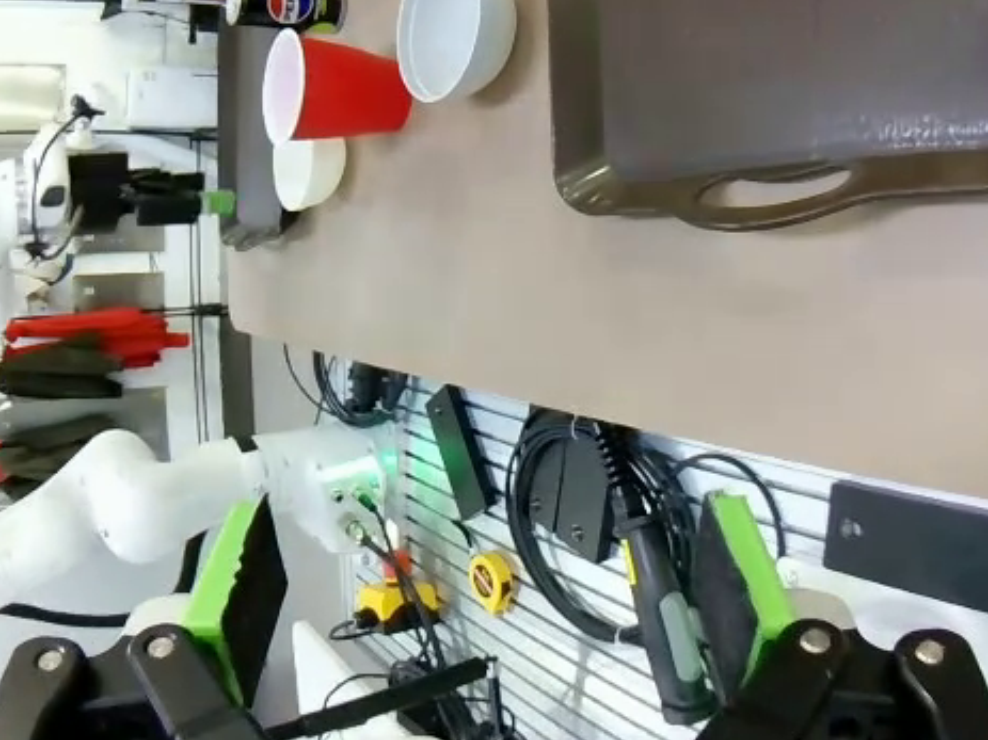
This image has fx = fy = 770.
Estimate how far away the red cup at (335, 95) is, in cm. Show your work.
True size ≈ 8.2 cm
Edges: (330, 40), (340, 138)
Size in pixels = sqrt((340 - 330)^2 + (138 - 40)^2) = 99 px
Distance = focal length * true size / size in pixels = 770 * 8.2 / 99 = 63.8 cm
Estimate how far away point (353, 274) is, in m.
0.771
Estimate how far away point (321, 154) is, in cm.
74.9
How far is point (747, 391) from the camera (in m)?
0.377
